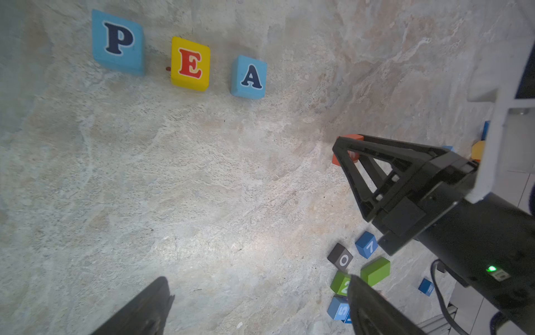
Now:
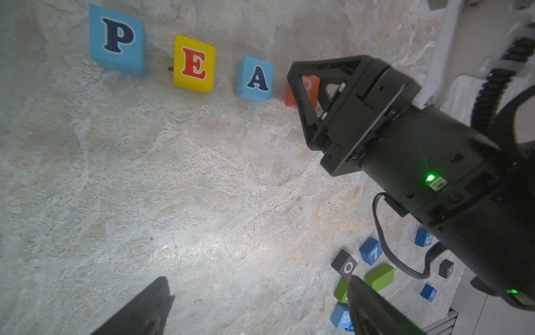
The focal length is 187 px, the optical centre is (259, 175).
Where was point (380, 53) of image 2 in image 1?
[373, 50]
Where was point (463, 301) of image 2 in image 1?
[462, 297]
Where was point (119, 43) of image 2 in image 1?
[119, 45]
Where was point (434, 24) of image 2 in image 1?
[427, 21]
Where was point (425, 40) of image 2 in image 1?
[418, 36]
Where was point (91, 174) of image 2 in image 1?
[95, 169]
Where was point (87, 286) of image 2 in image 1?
[92, 274]
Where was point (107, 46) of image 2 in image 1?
[108, 48]
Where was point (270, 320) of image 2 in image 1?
[268, 311]
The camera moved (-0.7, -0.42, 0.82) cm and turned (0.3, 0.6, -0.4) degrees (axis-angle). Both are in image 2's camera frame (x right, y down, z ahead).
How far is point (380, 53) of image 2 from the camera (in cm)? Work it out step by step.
Match in image 1: (373, 50)
Lens distortion: small, but non-square pixels can throw off triangulation
Depth by eye ≈ 23.7 cm
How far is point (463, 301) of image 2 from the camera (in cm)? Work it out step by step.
Match in image 1: (462, 297)
Lens distortion: small, but non-square pixels can throw off triangulation
Depth by eye ≈ 57.0 cm
